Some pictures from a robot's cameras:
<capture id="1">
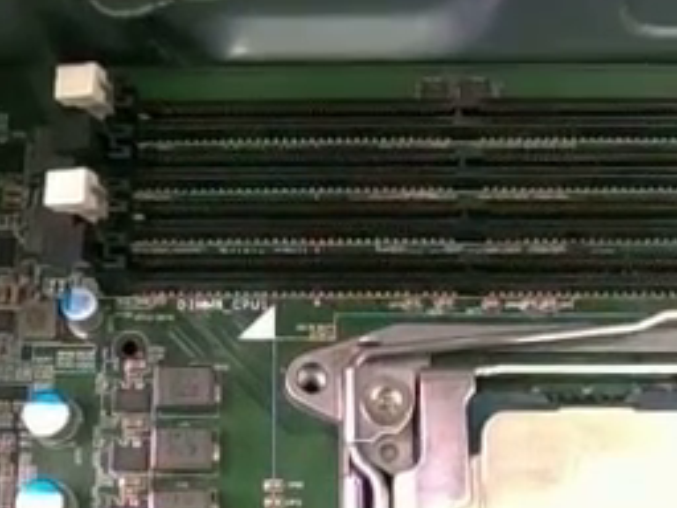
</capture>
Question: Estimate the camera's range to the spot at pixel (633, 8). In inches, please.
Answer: 7.7 inches from the camera.

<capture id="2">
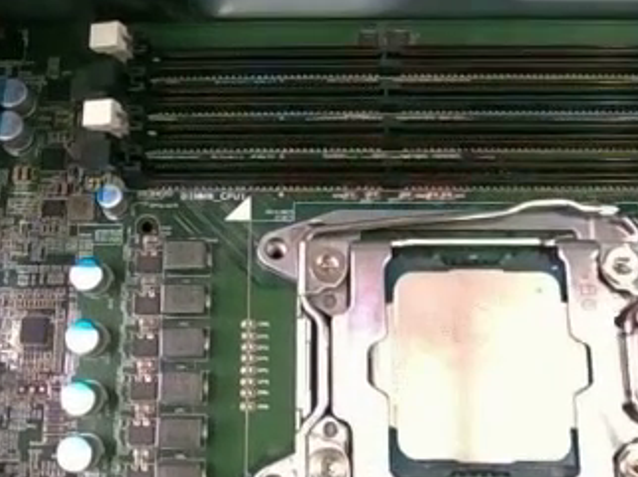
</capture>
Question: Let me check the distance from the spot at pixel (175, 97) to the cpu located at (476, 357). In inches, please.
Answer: The distance is about 3.8 inches.

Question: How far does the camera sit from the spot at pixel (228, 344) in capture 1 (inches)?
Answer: 7.3 inches from the camera.

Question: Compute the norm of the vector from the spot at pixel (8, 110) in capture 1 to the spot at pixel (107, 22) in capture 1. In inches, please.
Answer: Roughly 1.0 inches in a straight line.

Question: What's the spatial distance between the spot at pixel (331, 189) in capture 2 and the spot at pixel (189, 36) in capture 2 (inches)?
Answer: ~2.2 inches

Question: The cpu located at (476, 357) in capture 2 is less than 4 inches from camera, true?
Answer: No.

